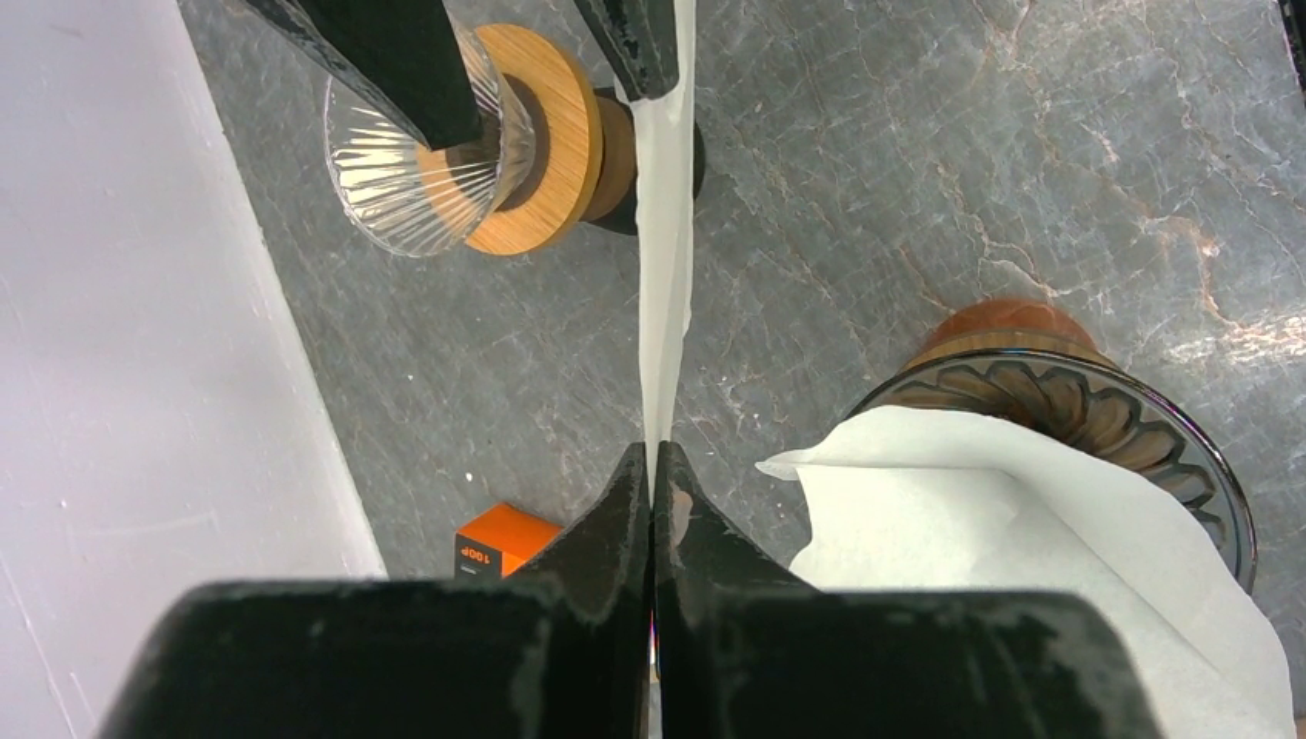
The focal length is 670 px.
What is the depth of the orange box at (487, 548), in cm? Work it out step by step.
Physical span ~ 7.0 cm
Edges: (455, 570), (535, 517)
Span in the image = sqrt((535 - 455)**2 + (570 - 517)**2) = 96 px
Depth = focal length * physical span / span in the image = 670 * 7.0 / 96 = 48.9 cm
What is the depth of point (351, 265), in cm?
56.7
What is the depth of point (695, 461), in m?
0.46
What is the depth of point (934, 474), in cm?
20.6
